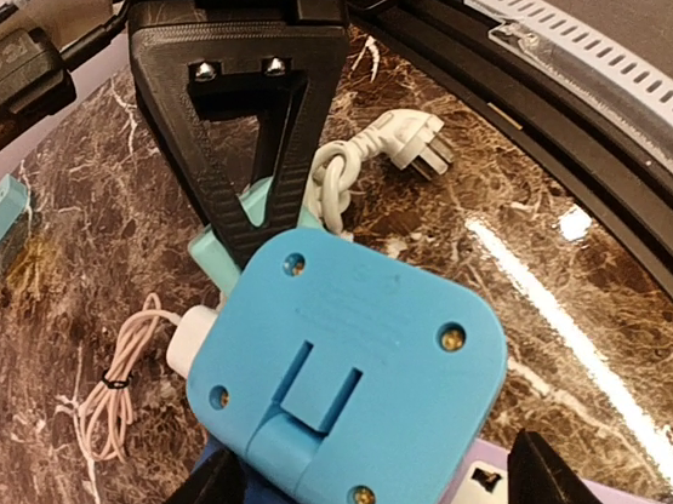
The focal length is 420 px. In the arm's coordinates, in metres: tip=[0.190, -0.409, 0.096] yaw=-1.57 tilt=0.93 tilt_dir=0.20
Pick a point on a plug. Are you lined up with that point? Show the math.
Plug: at (406, 133)
Spot straight below the gripper: (360, 470)
Error right in the image ≈ 0.014 m
Error up in the image ≈ 0.151 m
Image right, in the arm's axes = (cos(yaw), sin(yaw)) = (cos(-1.57), sin(-1.57)) = (0.001, -1.000)
Image up, in the arm's axes = (-sin(yaw), cos(yaw)) = (1.000, 0.001)
Move = error right × image right + error up × image up = 0.014 × (0.001, -1.000) + 0.151 × (1.000, 0.001) = (0.151, -0.014) m
Target = tip + move = (0.190, -0.409) + (0.151, -0.014) = (0.341, -0.423) m
Length of the move = √(0.151² + (-0.014)²) = 0.152 m
Lined up (within 0.02 m)? 0.152 ≥ 0.02, so no
